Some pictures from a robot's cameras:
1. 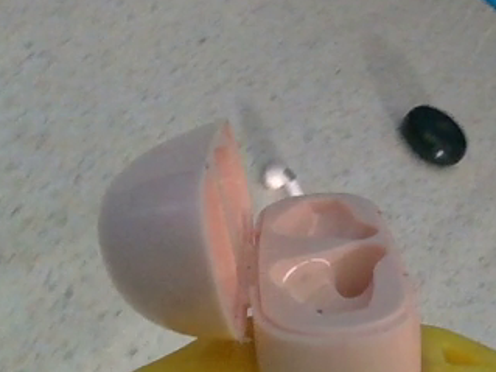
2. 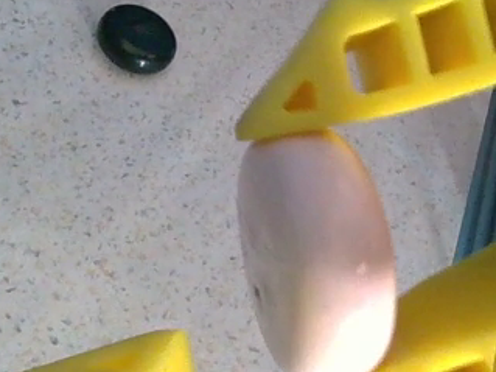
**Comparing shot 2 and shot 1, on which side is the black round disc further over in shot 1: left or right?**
Right.

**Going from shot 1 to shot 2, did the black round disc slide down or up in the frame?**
Up.

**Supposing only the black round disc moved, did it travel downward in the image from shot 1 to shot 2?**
No.

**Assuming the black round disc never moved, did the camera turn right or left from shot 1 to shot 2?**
Right.

